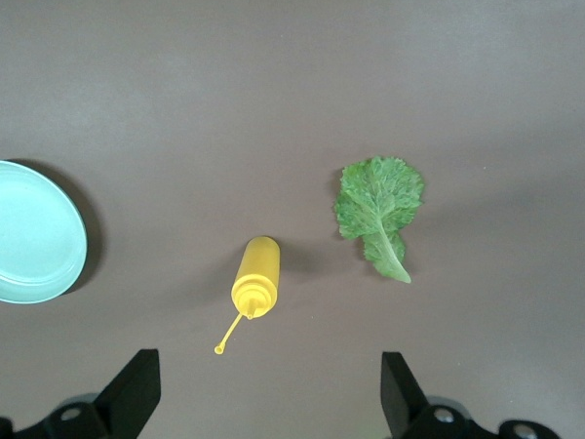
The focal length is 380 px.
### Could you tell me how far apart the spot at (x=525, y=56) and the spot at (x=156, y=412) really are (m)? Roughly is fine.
It comes to 0.73 m.

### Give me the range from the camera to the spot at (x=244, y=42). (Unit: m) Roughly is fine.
It's roughly 0.45 m from the lens.

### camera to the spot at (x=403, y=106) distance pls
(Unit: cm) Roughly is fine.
47 cm or so.

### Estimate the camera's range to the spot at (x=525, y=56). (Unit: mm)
It's 454 mm away.

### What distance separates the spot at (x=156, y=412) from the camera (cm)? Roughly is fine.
The depth is 61 cm.

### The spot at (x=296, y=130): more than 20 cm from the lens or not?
Yep

